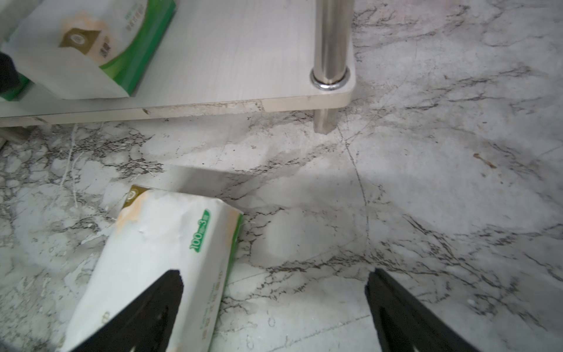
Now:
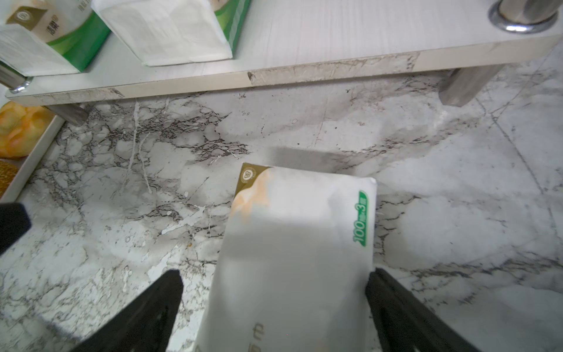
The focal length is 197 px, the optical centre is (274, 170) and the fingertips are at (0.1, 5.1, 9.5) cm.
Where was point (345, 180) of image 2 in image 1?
[199, 201]
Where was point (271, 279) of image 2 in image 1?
[124, 279]
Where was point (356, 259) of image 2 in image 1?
[188, 262]
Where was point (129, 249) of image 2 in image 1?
[51, 258]
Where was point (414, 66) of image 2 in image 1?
[264, 108]
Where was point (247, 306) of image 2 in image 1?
[103, 300]
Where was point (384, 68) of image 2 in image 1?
[244, 109]
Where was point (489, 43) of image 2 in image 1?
[304, 96]
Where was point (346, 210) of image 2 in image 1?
[191, 224]
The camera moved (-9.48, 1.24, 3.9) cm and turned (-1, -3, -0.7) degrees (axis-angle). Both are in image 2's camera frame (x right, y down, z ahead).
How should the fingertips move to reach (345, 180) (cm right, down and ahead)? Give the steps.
Same point in image 1: (199, 201)
Lens distortion: small
Without the rotation = (199, 201) rotated by (1, 3, 0.7) degrees = (210, 196)
Disparity in x = 210 - 345 = -135 px
Pixels from centre = 210 - 274 = -64 px
Depth = (focal length · move right - pixels from centre · move ahead) / disparity = (197 · (-9.48) - (-64) · 3.9) / (-135) = (-1867.56 - (-249.6)) / (-135) = -1617.96 / (-135) = 12.0 cm
Right of the camera = (x - centre x) · depth / focal length = (345 - 274) · 12.0 / 197 = 4.3 cm
Down from the camera = (y - centre y) · depth / focal length = (180 - 170) · 12.0 / 197 = 0.6 cm
Offset = (right, down, depth) - fingertips = (4.3, 0.6, 12.0) - (0.1, 5.1, 9.5) = (4.2, -4.5, 2.5) cm
If I closed now, would that point be between the fingertips? no
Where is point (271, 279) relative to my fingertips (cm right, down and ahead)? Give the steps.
Same point in image 1: (124, 279)
Lens distortion: small
Without the rotation = (124, 279) rotated by (1, 3, 0.7) degrees = (140, 269)
Disparity in x = 140 - 271 = -131 px
Pixels from centre = 140 - 274 = -134 px
Depth = (focal length · move right - pixels from centre · move ahead) / disparity = (197 · (-9.48) - (-134) · 3.9) / (-131) = (-1867.56 - (-522.6)) / (-131) = -1344.96 / (-131) = 10.3 cm
Right of the camera ≈ -0.2 cm
Down from the camera ≈ 5.3 cm
Offset = (right, down, depth) - fingertips = (-0.2, 5.3, 10.3) - (0.1, 5.1, 9.5) = (-0.3, 0.2, 0.8) cm
If I closed now, would that point be between the fingertips? maybe
